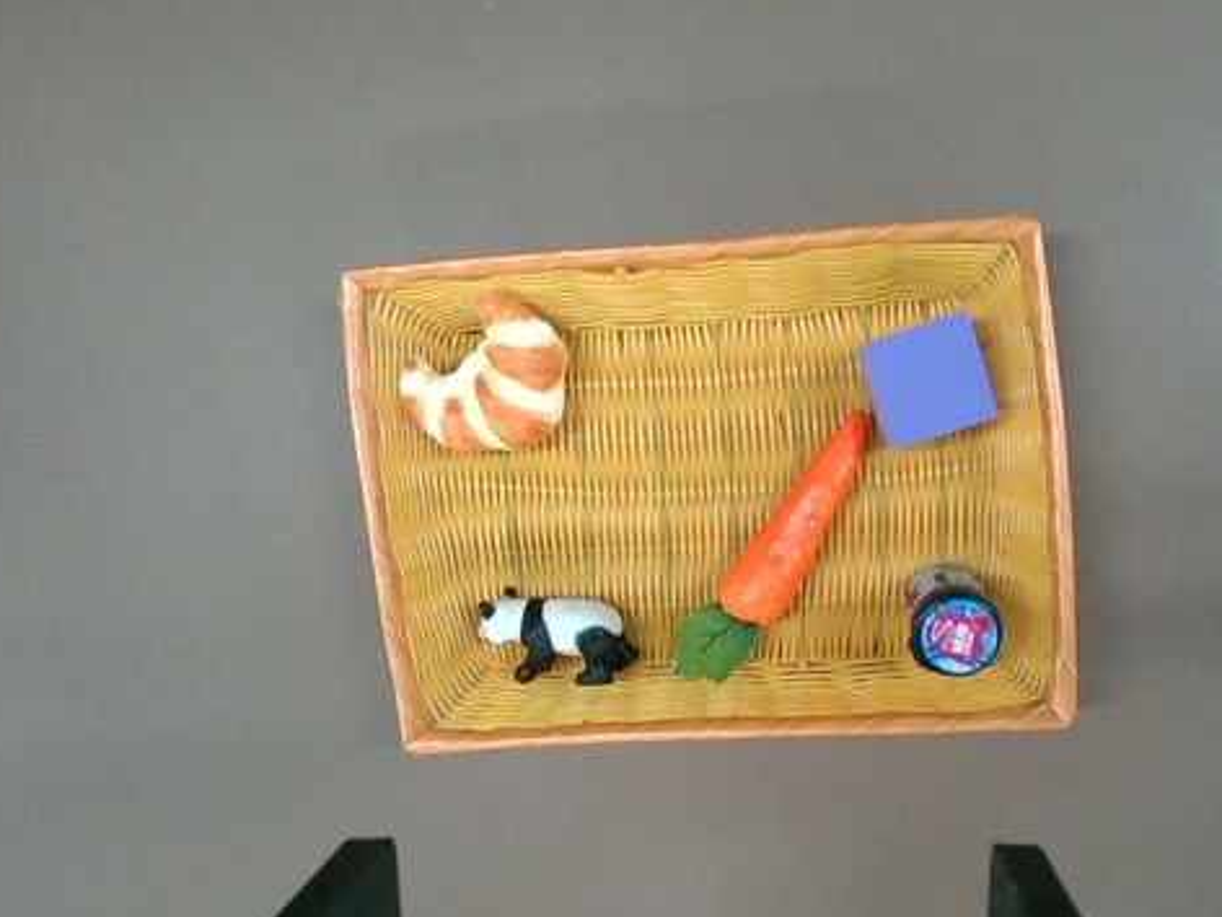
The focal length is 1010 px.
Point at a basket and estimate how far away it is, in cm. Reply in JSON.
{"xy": [710, 345], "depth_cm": 61.9}
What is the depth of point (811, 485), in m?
0.595
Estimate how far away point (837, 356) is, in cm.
61.4
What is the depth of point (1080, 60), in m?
0.589
